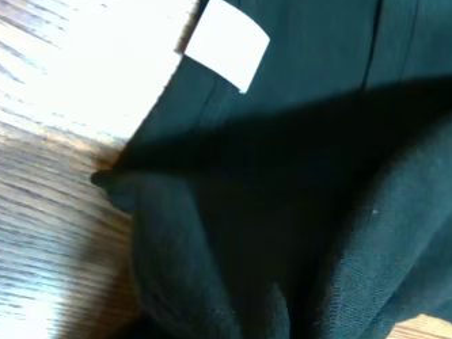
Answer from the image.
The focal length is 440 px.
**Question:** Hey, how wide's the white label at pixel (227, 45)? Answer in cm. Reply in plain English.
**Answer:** Measured across, the white label at pixel (227, 45) comes to 3.0 centimeters.

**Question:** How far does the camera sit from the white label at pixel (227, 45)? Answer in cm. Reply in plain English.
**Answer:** Relative to the camera, the white label at pixel (227, 45) sits at a depth of 18.9 centimeters.

